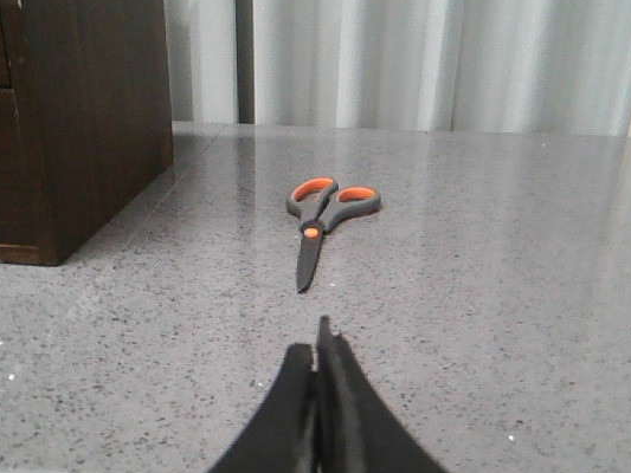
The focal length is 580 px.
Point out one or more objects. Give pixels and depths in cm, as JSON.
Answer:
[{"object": "scissors", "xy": [324, 222], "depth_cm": 45.0}, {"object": "wooden cabinet", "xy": [90, 98], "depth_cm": 40.2}]

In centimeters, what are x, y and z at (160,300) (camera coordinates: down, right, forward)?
(3.8, -9.1, 34.3)

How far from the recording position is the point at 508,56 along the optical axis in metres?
0.754

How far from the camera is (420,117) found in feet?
2.563

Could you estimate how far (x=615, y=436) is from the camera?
25.3cm

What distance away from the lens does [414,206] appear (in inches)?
20.19

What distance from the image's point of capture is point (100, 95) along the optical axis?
1.369 ft

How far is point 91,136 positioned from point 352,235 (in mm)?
201

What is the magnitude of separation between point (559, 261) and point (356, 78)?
0.423 m

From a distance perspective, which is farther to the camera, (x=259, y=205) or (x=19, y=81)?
(x=259, y=205)

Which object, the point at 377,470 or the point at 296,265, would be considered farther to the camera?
the point at 296,265

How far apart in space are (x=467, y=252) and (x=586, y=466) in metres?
0.204

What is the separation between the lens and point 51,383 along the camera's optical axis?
27.0 centimetres

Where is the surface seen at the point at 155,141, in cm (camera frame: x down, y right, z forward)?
(-8.9, -15.0, 54.5)

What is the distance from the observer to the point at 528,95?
772mm

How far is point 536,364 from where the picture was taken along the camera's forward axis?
0.299m

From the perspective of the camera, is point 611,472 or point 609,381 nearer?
point 611,472

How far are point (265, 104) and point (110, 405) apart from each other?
0.580 m
